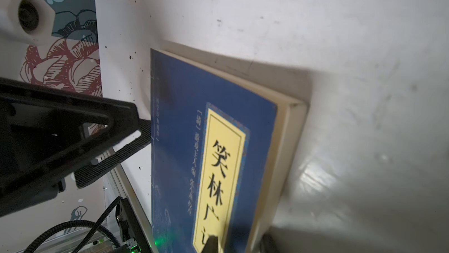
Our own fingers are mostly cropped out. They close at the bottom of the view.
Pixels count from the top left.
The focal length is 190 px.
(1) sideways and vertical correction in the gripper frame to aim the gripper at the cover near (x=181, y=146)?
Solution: 3.7 centimeters left, 2.6 centimeters up
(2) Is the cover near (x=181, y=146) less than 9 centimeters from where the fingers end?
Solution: Yes
